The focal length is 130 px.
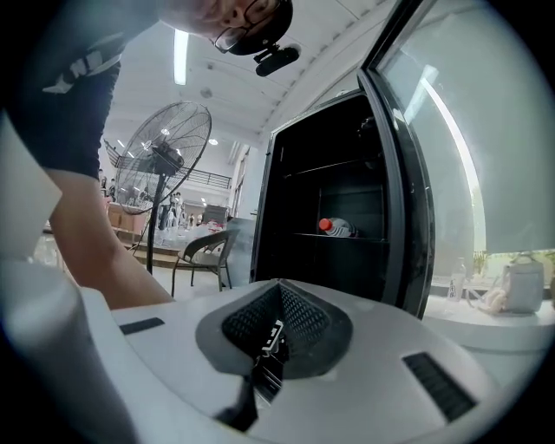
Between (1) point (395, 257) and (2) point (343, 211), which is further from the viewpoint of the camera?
(2) point (343, 211)

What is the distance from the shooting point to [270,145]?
45.4 cm

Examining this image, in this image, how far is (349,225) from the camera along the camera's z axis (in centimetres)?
42.3

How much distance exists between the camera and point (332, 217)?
1.867 ft

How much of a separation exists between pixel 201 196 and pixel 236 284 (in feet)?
15.634

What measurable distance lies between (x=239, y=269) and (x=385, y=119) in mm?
1667

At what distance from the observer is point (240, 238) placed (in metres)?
1.516

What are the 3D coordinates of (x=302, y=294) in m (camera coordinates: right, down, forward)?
(0.017, 0.057, 0.087)

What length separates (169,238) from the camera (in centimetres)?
228.0

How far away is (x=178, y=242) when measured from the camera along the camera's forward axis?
2.235 meters

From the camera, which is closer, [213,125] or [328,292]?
[328,292]

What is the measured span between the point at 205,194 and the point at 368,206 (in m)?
5.801

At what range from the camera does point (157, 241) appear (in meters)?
1.944

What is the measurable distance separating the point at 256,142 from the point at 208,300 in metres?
3.652

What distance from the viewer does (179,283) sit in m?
1.191

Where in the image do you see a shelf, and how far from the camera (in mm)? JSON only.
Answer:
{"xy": [339, 236], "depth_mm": 396}

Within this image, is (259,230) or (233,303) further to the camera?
(259,230)

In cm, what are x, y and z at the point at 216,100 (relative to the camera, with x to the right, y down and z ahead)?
(-130.1, -242.7, 204.6)
